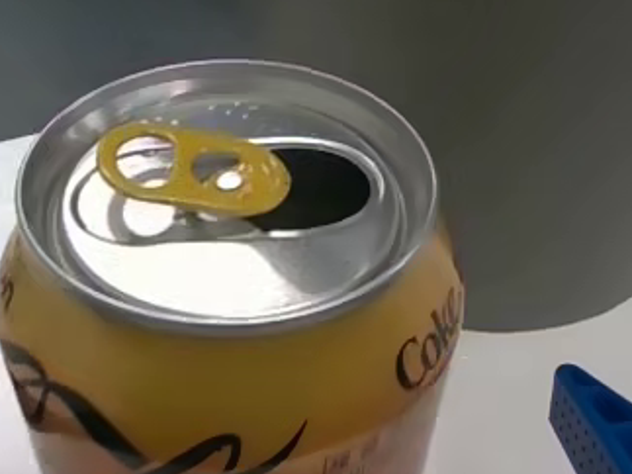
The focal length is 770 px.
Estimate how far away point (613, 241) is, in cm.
22.5
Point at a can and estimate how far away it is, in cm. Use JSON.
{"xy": [229, 402], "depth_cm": 8.5}
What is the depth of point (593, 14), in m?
0.169
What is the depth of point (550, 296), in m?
0.235
